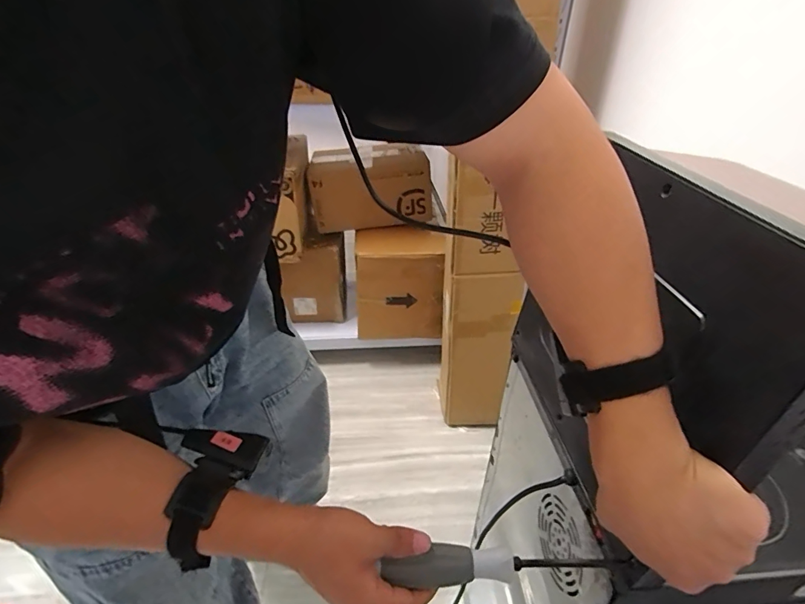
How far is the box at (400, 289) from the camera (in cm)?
148.8
